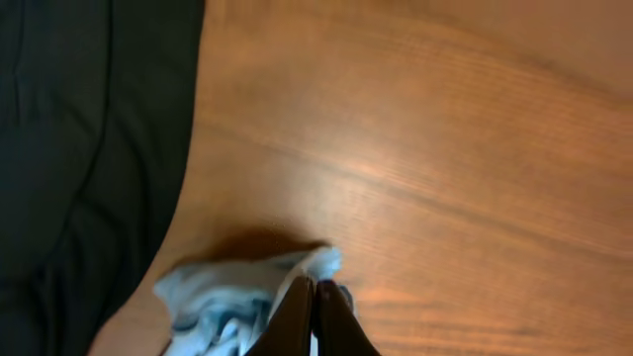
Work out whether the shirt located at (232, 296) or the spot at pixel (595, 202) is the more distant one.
spot at pixel (595, 202)
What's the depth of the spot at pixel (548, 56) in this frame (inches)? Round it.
12
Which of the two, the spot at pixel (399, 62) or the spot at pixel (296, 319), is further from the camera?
spot at pixel (399, 62)
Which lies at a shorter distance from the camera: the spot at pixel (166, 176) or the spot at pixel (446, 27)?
spot at pixel (166, 176)
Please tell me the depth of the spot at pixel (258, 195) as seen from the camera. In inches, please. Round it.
11
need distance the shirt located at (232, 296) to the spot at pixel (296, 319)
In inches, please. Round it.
7
